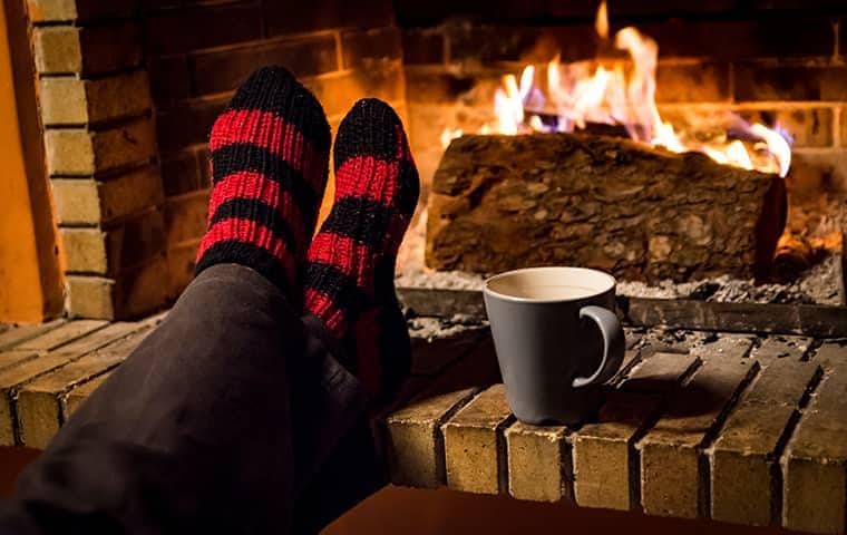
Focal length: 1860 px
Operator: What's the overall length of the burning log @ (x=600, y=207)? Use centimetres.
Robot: Approx. 32 cm.
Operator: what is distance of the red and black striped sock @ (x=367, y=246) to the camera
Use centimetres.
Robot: Approx. 148 cm.
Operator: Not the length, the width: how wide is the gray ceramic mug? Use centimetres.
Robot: Approx. 11 cm.
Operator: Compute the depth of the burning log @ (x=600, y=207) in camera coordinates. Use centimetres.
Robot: Approx. 166 cm.
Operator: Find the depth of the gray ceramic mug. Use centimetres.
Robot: Approx. 132 cm.
